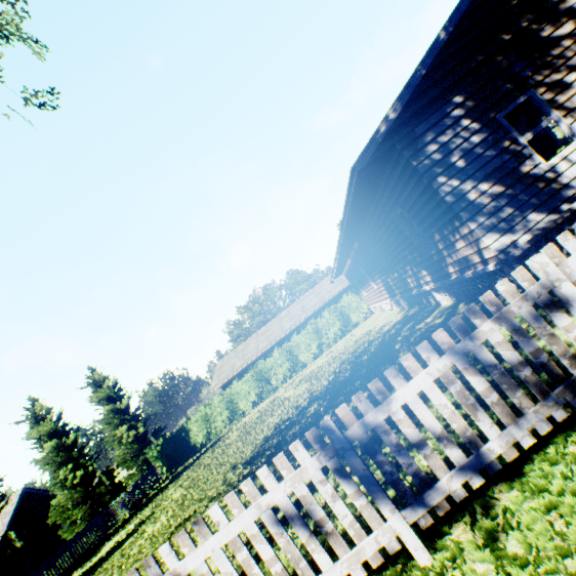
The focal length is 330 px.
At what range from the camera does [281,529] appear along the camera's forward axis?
120 inches

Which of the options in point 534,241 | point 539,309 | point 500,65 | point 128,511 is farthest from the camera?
point 128,511

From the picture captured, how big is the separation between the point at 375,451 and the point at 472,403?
98cm

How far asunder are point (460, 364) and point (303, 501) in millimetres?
1903

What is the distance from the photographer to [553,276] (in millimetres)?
2889

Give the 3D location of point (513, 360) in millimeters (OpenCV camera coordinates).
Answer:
(2066, 653, 2947)

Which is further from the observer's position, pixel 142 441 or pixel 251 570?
pixel 142 441

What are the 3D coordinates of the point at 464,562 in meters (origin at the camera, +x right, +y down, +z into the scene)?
(1.39, 2.14, 2.60)

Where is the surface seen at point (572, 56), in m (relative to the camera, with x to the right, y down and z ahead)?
(6.39, -5.19, 6.99)

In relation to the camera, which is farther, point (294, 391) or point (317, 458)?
point (294, 391)

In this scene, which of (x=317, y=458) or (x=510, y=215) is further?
(x=510, y=215)

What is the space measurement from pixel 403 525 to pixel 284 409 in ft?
44.2

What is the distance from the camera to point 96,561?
15305 mm

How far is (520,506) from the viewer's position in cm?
270

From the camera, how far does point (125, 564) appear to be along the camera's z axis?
418 inches

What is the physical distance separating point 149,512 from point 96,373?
18752 mm

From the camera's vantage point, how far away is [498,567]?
229 centimetres

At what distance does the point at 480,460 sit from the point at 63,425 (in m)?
30.2

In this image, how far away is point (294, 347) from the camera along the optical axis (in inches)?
1113

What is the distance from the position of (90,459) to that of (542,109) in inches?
1220

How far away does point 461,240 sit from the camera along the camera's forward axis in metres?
7.54

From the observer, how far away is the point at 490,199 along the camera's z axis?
6.87 metres

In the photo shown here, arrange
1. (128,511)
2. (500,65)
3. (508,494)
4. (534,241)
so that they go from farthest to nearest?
(128,511), (500,65), (534,241), (508,494)
